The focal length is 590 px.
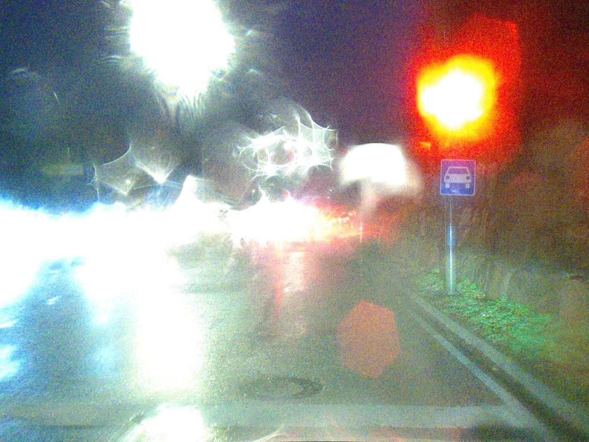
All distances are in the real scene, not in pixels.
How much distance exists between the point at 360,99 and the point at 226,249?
8524 millimetres

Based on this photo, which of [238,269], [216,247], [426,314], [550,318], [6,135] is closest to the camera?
[550,318]

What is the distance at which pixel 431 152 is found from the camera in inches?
411

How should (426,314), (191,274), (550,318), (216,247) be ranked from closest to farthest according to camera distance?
(550,318), (426,314), (191,274), (216,247)

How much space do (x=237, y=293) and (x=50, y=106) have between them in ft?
37.2

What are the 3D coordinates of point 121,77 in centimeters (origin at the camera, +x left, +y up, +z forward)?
(573, 454, 1991)

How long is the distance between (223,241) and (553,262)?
24.2m

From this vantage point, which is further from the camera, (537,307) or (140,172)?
(140,172)

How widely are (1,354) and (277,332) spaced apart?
3245mm

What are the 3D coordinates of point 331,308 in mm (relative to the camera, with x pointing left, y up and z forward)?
(-617, -1382, 9844)

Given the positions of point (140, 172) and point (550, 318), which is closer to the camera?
point (550, 318)

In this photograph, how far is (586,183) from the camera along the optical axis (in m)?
6.76

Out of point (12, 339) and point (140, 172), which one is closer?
point (12, 339)

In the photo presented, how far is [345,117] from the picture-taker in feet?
81.9

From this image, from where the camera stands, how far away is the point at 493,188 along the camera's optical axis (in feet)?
33.6

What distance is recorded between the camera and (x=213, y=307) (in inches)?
385

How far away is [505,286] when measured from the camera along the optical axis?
29.0 feet

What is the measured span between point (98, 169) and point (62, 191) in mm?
1315

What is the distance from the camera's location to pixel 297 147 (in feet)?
233

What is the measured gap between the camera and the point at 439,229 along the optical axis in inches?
412

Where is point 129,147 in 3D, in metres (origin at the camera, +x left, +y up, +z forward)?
(5.55, 2.36, 20.28)

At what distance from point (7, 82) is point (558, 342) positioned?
18.1m

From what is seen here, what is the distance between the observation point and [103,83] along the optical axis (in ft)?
64.6
